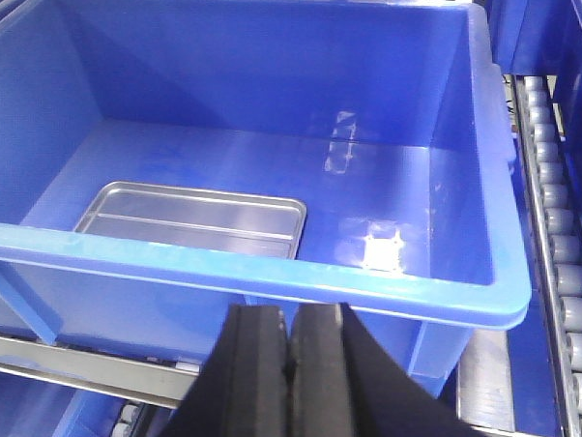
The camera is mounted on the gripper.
Question: Distance of the tray at (194, 220) from camera < 800 millimetres? (yes/no)
Answer: yes

Question: Tell me which of the roller track at (554, 233) and the box at (263, 270) is more distant from the lens.
Answer: roller track

Question: How far does point (259, 199) lie from the point of view of this shot? (Unit: millimeters) Leave out the unit.
Answer: 516

Question: Let me check the distance from the tray at (194, 220) to the box at (263, 270). (Unit: millimeters) Leave out the unit.
Answer: 267

